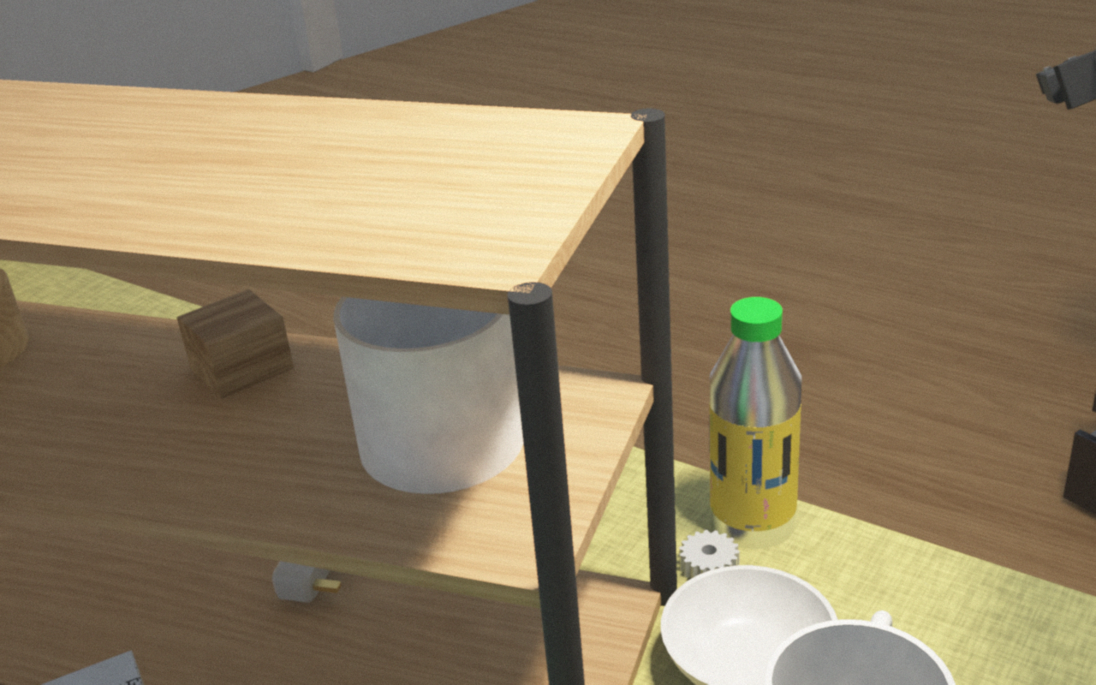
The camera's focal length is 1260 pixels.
> How far into the scene is the bottle located at (754, 430), counting from the camera (centimeters)?
75.3
> Which is farther from the spot the photo was taken from, the surface at (568, 363) or the mug located at (429, 393)?
surface at (568, 363)
> camera to the gear located at (707, 553) distance pls
I need it in centimeters.
79.4
> I'd like the distance from the camera to the surface at (196, 635). I need it in centimeters.
75.9
> How far from the bottle located at (754, 430) is the mug located at (429, 393) (centimeters)?
24.8
> How far away does the block located at (235, 342) sit from the point where this was shot (centimeters)?
69.1
